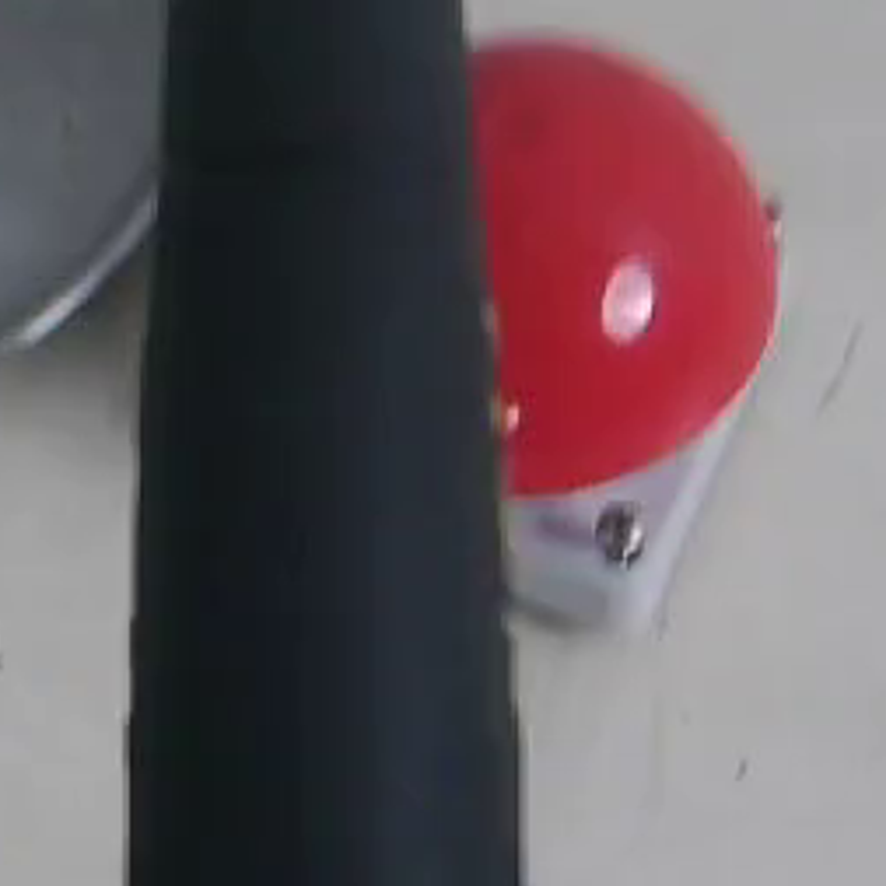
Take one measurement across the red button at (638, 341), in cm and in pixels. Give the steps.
Actual span ≈ 9.9 cm
Endpoints: (617, 53), (658, 612)
Apparent span = √((658 − 617)² + (612 − 53)²) = 561 px
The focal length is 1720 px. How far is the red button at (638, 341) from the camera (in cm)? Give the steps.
Distance from the camera = focal length × actual span / apparent span = 1720 × 9.9 / 561 = 30.4 cm
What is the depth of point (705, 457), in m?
0.32
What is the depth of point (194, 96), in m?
0.10
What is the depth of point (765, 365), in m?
0.35
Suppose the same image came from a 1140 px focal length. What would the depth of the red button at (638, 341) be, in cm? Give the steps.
Distance from the camera = focal length × actual span / apparent span = 1140 × 9.9 / 561 = 20.1 cm
